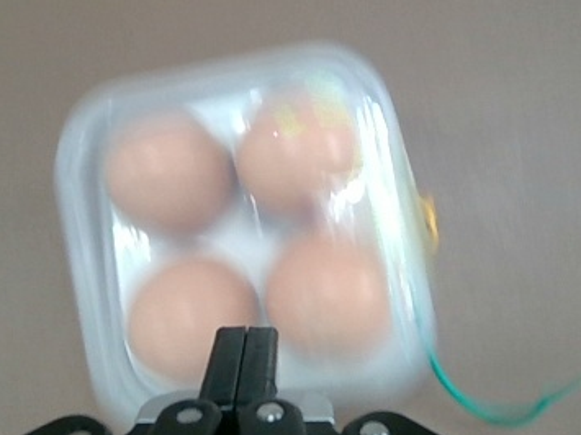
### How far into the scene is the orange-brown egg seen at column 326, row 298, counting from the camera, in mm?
184 millimeters.

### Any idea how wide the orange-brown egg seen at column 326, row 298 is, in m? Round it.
0.04 meters.

